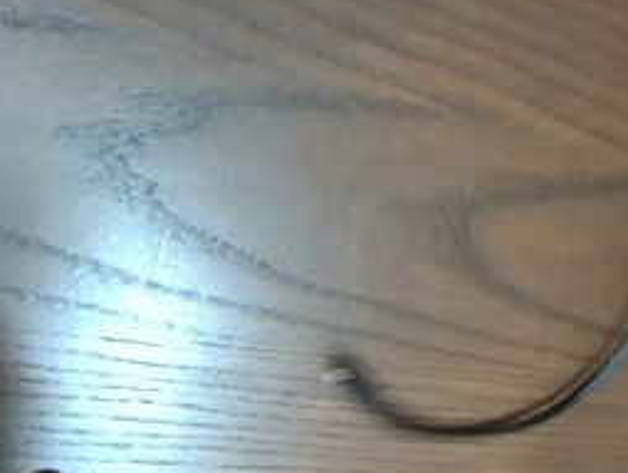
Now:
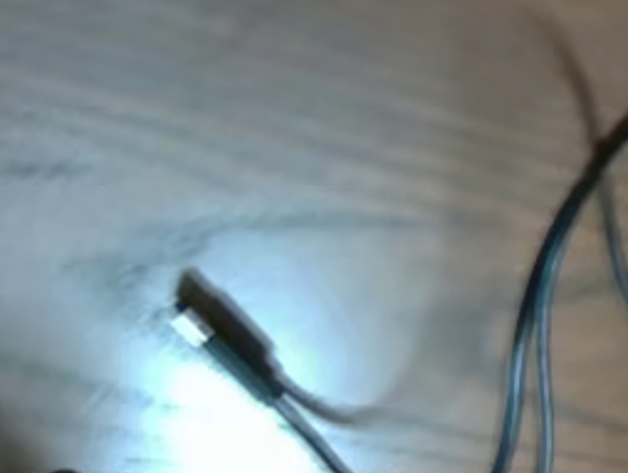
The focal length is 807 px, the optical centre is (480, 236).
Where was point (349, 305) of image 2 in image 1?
[346, 191]
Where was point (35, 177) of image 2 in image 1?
[29, 30]
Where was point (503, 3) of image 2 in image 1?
out of view
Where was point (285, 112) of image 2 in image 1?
out of view
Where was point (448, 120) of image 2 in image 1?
[464, 8]
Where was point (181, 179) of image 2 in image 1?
[187, 46]
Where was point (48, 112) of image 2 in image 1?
out of view
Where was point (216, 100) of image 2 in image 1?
out of view
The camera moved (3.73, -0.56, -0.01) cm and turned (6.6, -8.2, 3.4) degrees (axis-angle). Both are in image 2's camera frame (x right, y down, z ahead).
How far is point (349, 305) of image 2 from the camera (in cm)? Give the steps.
In image 1: (346, 191)
Lens distortion: small
Without the rotation = (346, 191) rotated by (-6.6, 8.2, -3.4) degrees = (463, 289)
Disparity in x = 463 - 349 = 114 px
Pixels from centre = 463 - 480 = -17 px
Depth = (focal length * move right - pixels from centre * move ahead) / disparity = (807 * 3.73 - (-17) * (-0.01)) / 114 = (3010.11 - 0.17) / 114 = 3009.94 / 114 = 26.4 cm
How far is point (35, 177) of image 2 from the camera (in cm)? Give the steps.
In image 1: (29, 30)
Lens distortion: small
Without the rotation = (29, 30) rotated by (-6.6, 8.2, -3.4) degrees = (170, 158)
Disparity in x = 170 - 35 = 135 px
Pixels from centre = 170 - 480 = -310 px
Depth = (focal length * move right - pixels from centre * move ahead) / disparity = (807 * 3.73 - (-310) * (-0.01)) / 135 = (3010.11 - 3.1) / 135 = 3007.01 / 135 = 22.3 cm
